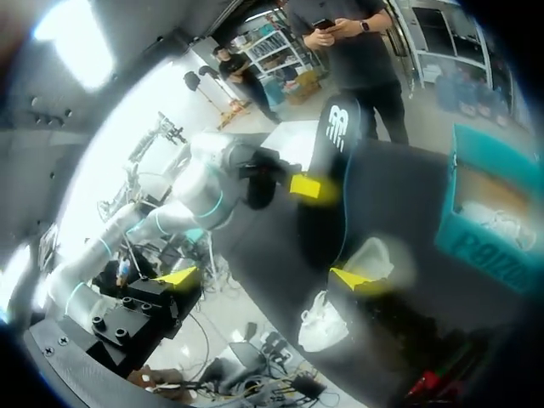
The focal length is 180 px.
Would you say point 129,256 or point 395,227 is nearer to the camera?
point 395,227

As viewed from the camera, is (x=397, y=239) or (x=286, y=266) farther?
(x=286, y=266)

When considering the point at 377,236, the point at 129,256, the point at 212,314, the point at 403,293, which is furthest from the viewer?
the point at 129,256

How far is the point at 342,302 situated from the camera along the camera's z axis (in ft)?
0.258

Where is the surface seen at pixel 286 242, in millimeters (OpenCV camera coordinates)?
(65, 116, 557)

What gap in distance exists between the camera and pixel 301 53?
7.890ft

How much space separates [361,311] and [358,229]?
0.431 m

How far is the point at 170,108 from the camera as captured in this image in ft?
11.285

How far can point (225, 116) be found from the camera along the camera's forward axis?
14.748 feet

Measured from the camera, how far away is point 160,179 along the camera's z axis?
4.011 metres

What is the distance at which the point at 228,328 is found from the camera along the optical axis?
1.304 m

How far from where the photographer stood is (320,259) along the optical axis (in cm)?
25.2

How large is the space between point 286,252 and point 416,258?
375 mm

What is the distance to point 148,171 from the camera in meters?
3.653

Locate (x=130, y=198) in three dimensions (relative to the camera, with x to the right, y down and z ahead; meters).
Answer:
(-1.311, -0.073, 1.371)

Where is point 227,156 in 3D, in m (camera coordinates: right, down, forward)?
(-0.077, -0.097, 0.341)

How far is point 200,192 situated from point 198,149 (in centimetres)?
11.5

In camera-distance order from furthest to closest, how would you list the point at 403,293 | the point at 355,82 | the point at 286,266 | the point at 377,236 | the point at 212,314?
the point at 212,314 > the point at 355,82 > the point at 286,266 > the point at 377,236 > the point at 403,293

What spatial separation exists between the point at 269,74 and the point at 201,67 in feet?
5.966

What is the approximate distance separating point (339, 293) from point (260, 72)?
5.029 m

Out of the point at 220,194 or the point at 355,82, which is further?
the point at 355,82

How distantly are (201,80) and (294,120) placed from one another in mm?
3010

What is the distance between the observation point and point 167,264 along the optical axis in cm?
178.0
